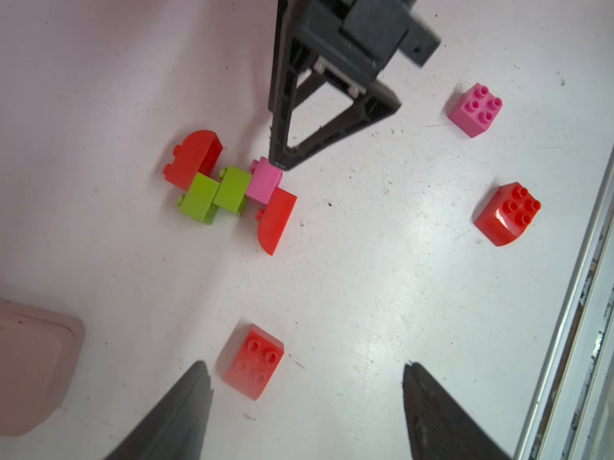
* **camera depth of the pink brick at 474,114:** 0.256 meters.
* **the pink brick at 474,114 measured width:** 0.034 meters.
